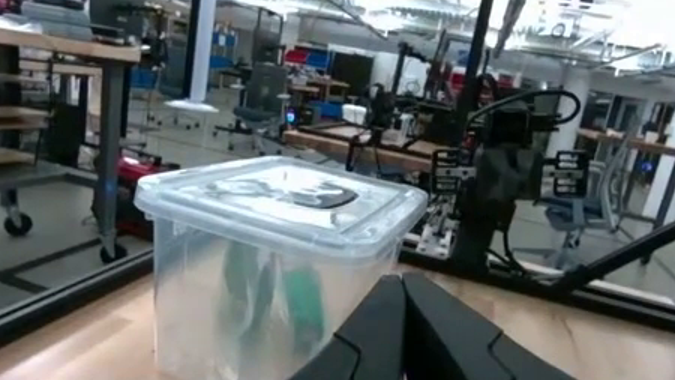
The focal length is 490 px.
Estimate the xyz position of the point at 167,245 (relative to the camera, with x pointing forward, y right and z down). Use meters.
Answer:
(0.374, -0.129, 0.043)

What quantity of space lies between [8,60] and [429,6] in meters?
3.80

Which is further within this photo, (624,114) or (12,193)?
(624,114)

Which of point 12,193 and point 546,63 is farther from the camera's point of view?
point 546,63

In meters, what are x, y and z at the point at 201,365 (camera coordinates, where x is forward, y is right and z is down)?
(0.395, -0.111, 0.144)

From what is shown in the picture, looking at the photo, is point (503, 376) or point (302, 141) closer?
point (503, 376)

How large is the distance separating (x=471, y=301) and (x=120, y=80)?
2.16 meters

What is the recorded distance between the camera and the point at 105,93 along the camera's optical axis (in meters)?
2.33

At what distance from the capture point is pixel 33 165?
2491 mm

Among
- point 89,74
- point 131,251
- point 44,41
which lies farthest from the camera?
point 89,74

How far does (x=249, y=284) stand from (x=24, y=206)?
3.41 metres

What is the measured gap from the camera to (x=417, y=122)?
8.035 feet

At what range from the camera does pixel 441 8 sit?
4.98m

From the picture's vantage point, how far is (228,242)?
0.36 meters

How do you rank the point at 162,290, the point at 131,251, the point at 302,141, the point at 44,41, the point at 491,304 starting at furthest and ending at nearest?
1. the point at 131,251
2. the point at 302,141
3. the point at 44,41
4. the point at 491,304
5. the point at 162,290

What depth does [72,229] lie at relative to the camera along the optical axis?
2.94 meters

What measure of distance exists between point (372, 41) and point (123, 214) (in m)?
3.26

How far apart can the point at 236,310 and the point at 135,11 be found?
480.8 cm

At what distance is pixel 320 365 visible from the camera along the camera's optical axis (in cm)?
6.3

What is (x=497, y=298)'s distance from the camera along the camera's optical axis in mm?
673

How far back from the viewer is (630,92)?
4.91m

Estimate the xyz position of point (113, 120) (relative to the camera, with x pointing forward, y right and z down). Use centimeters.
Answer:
(237.5, -107.1, -32.8)

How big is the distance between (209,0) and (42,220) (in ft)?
6.13
